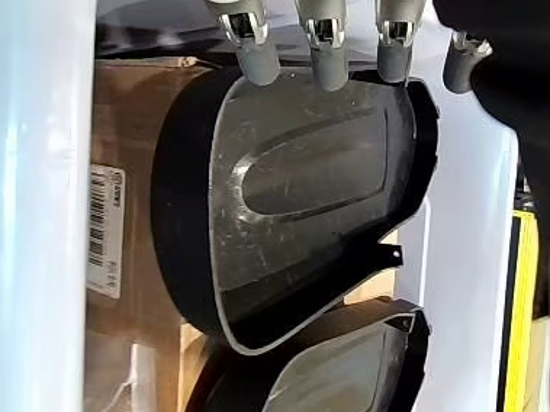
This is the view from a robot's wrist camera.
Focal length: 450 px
**Question:** Depth reading at point (x=119, y=267)?
A) 0.299 m B) 0.157 m C) 0.572 m
**Answer:** A) 0.299 m

**Question:** Is the distance from the camera to point (x=309, y=109) smaller than the distance from the camera to point (x=158, y=90)?
A) Yes B) No
**Answer:** B) No

**Question:** Not the pixel distance, the real one: how far is point (x=61, y=338) from point (x=119, y=267)?
A) 0.077 m B) 0.355 m C) 0.165 m D) 0.764 m
**Answer:** C) 0.165 m

**Question:** How far do you reckon point (x=199, y=261) is from point (x=106, y=139)?
A) 0.121 m B) 0.202 m C) 0.338 m D) 0.563 m
**Answer:** A) 0.121 m

**Question:** Which of the two, point (x=199, y=261) or point (x=61, y=338), is further from the camera?
A) point (x=61, y=338) B) point (x=199, y=261)
**Answer:** B) point (x=199, y=261)

**Question:** Give the depth of point (x=106, y=139) relative to the camera.
A) 0.714 m B) 1.107 m C) 0.460 m D) 0.296 m
**Answer:** D) 0.296 m

**Question:** How much distance separates the camera from point (x=37, y=110)?
A) 0.068 m B) 0.239 m C) 0.449 m D) 0.127 m
**Answer:** D) 0.127 m

